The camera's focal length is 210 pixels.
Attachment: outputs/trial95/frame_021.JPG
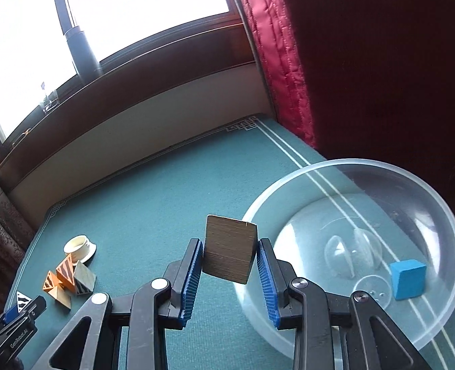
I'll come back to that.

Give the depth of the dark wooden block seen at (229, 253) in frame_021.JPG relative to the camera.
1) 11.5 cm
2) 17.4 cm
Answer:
1
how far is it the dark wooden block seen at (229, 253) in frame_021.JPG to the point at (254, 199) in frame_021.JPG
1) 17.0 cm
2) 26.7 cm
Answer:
1
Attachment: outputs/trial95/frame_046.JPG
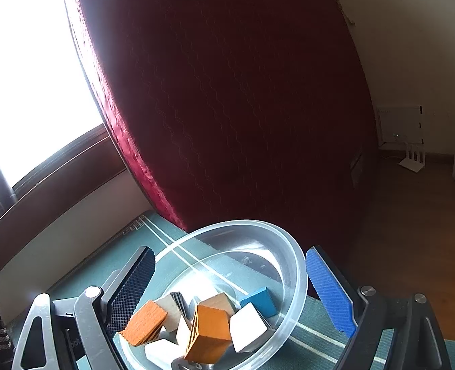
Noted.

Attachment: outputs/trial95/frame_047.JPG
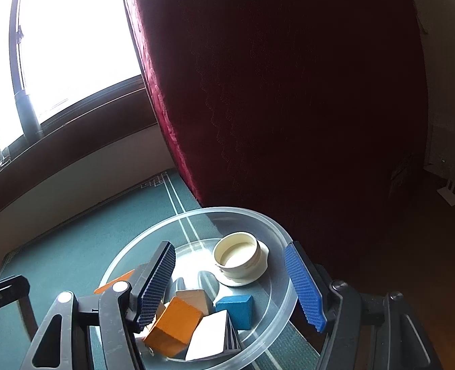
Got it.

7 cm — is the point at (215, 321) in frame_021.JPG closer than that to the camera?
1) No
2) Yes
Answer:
1
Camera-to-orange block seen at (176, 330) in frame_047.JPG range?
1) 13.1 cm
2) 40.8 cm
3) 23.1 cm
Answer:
1
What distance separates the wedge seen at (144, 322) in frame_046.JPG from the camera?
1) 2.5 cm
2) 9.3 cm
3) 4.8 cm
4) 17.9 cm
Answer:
4
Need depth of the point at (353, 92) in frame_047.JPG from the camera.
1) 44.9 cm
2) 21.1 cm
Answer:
1
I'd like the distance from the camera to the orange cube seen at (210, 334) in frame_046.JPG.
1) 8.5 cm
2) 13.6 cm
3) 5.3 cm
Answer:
2
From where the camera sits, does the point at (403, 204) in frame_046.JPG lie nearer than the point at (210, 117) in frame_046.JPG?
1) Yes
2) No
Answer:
2
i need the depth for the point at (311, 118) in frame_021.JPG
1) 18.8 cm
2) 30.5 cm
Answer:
2
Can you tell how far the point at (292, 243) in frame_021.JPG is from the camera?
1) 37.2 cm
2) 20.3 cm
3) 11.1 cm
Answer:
2
